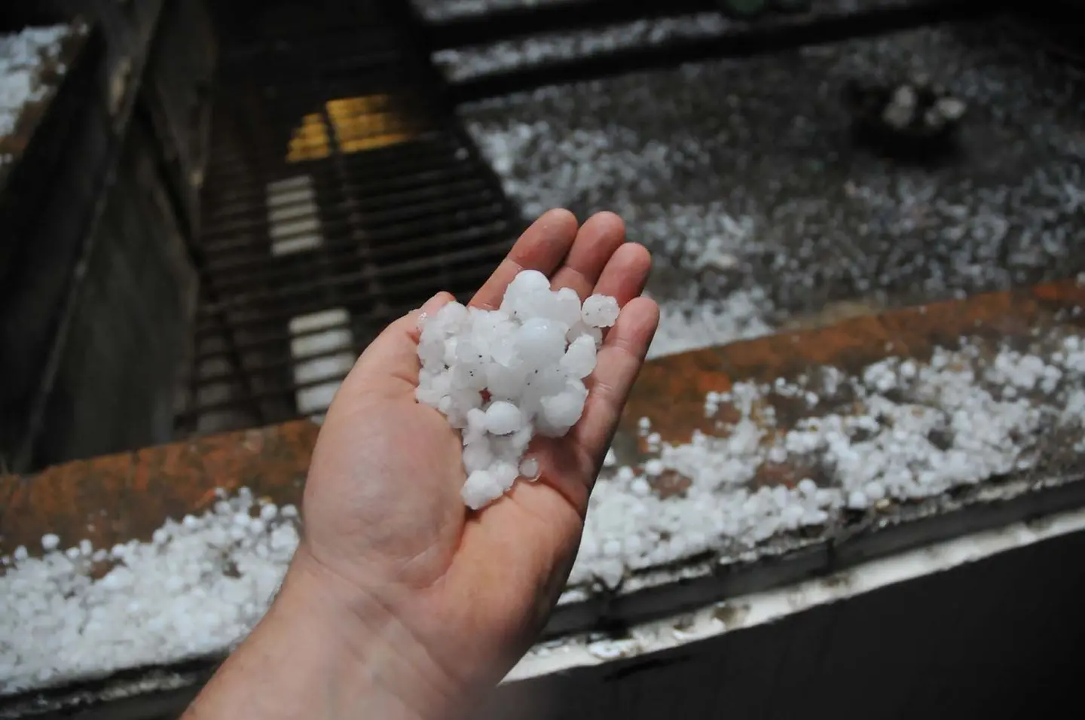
How much distance separates the camera from the pile of hailstone in palm, in mm?
around 376 mm
To grasp the pile of hailstone in palm, what opening width is needed, in mm?
around 68 mm
